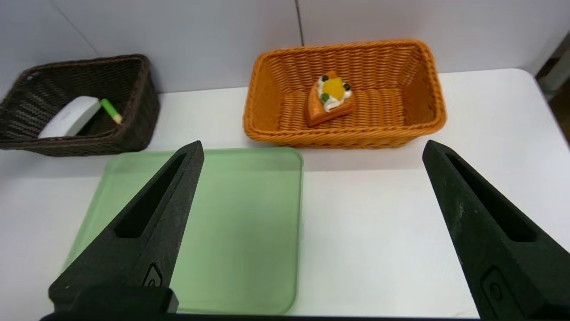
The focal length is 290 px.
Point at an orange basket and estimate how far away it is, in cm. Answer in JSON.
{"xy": [386, 68], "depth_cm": 51.2}
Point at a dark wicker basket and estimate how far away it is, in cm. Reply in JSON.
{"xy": [111, 78], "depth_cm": 59.2}
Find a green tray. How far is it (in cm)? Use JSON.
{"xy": [234, 277], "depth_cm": 41.6}
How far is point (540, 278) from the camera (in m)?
0.062
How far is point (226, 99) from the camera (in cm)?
60.5
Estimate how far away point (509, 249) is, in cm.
6.9
